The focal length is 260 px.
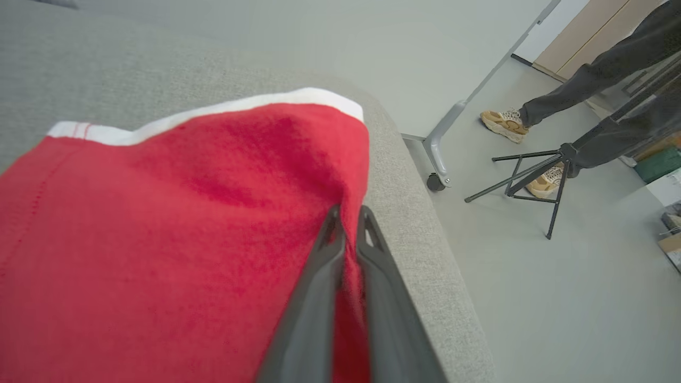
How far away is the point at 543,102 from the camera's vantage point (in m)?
1.350

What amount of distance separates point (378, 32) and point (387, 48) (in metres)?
0.049

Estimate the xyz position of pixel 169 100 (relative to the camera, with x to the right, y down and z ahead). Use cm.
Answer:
(-13.7, -7.3, 20.8)

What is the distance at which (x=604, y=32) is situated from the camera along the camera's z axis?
223.2 centimetres

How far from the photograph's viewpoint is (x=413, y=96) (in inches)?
30.17

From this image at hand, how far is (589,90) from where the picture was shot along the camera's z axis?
1211 mm

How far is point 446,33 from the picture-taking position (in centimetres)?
62.8

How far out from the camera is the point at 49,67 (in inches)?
7.07

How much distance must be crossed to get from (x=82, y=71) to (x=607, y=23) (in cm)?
354.6

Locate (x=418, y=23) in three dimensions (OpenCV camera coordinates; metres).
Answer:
(0.181, -0.383, 0.594)

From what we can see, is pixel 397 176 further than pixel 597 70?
No

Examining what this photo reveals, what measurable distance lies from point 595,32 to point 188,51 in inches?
134.77

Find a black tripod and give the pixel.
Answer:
[564, 152]

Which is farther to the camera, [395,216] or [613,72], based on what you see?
[613,72]

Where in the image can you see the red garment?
(175, 223)

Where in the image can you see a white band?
(212, 111)

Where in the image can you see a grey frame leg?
(449,119)

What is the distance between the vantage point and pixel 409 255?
22.5cm

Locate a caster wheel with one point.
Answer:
(434, 183)

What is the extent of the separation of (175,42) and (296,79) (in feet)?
0.418

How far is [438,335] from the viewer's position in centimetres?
19.1
